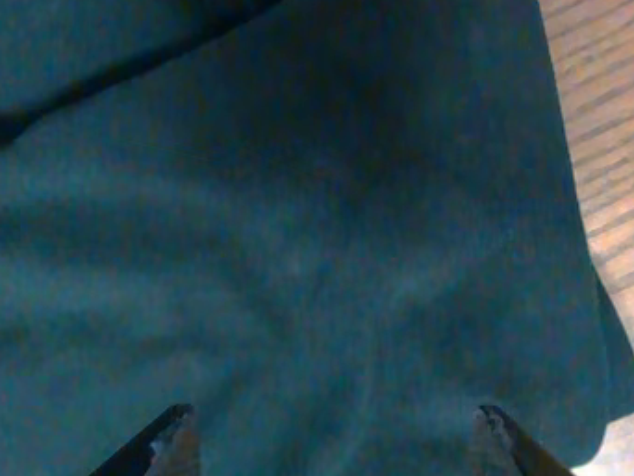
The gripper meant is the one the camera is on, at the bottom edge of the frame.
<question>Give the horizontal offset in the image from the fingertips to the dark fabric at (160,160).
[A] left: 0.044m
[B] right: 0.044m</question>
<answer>A</answer>
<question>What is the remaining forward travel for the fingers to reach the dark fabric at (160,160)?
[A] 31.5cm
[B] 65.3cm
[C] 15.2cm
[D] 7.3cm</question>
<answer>D</answer>
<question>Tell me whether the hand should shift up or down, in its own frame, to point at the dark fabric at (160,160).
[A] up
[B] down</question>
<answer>A</answer>
